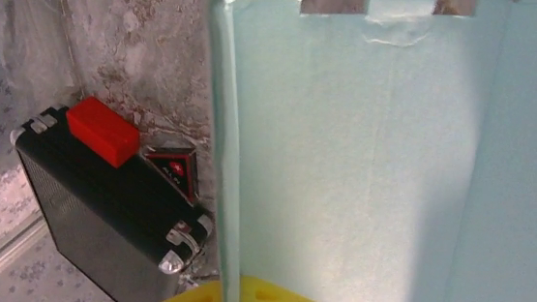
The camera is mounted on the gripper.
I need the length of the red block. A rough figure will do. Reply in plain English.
I'd guess 0.07 m.
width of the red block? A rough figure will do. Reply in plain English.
Maybe 0.04 m.
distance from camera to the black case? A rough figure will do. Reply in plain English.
That's 0.32 m.
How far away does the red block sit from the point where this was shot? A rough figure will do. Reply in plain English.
0.33 m.
